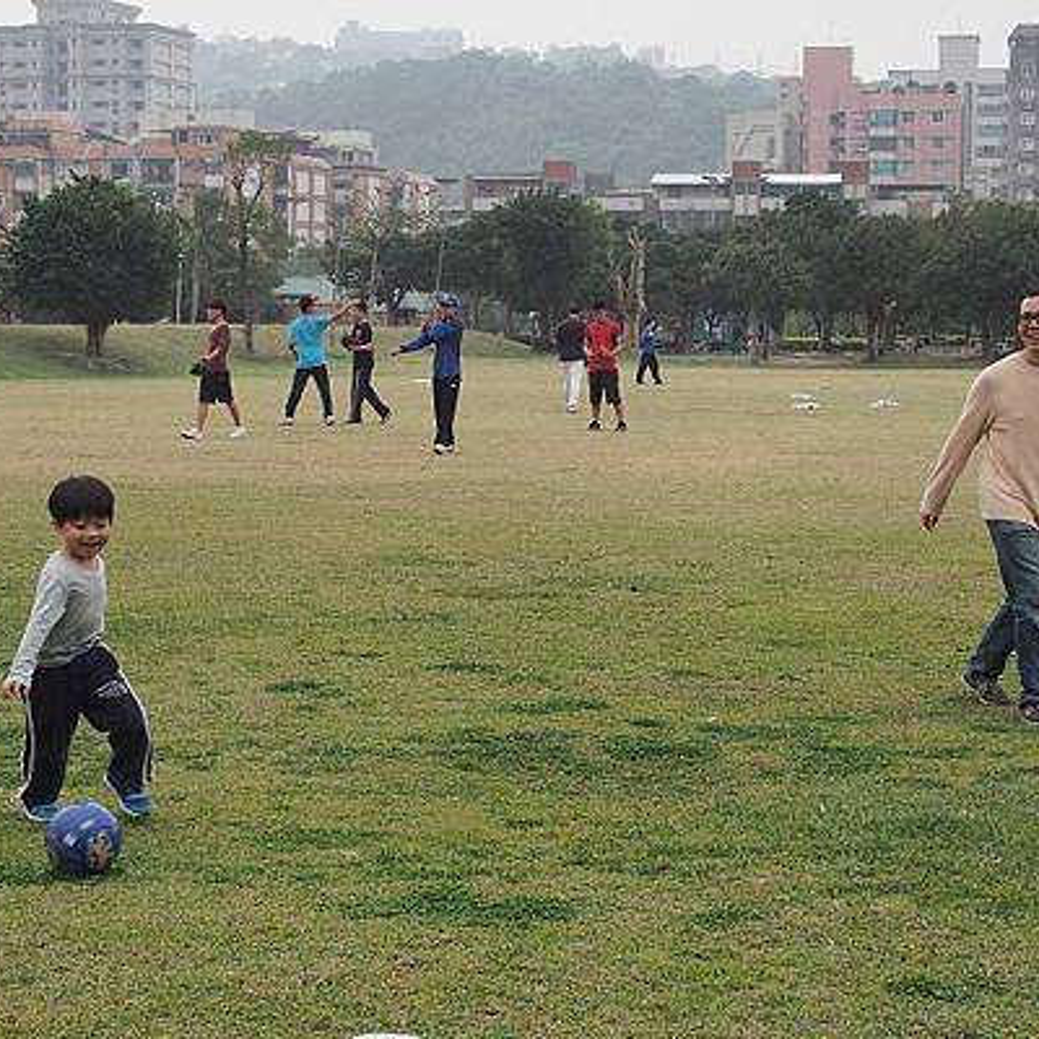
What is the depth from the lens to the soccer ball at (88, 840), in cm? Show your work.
Opposite edges: (44, 839), (123, 839)
Actual size across the view ≈ 24.2 cm
Size in the image = 123 - 44 = 79 px
Focal length ≈ 2370 px
Distance from the camera = focal length · actual size / size in the image = 2370 · 24.2 / 79 = 726.0 cm
